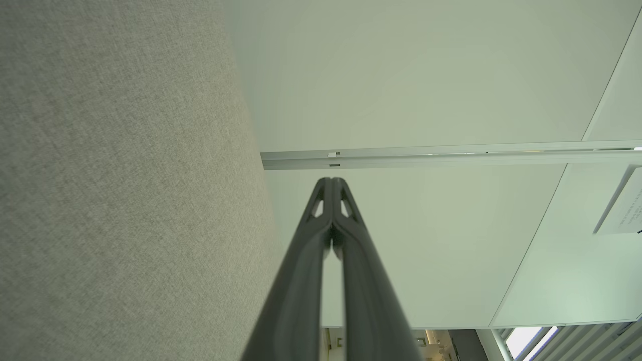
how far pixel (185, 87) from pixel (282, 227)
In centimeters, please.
Looks like 78.6 cm.
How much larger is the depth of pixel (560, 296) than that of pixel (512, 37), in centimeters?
The gap is 41.3 cm.
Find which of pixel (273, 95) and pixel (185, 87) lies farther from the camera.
I'd go with pixel (273, 95).
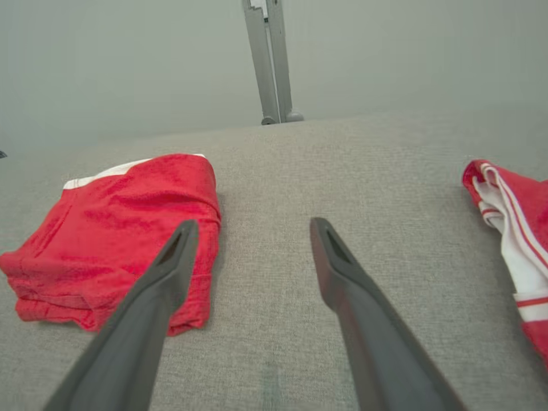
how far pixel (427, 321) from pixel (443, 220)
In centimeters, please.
Looks like 9.2 cm.
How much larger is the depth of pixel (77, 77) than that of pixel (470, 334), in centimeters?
The gap is 49.4 cm.
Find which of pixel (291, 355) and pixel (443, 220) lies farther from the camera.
I'd go with pixel (443, 220).
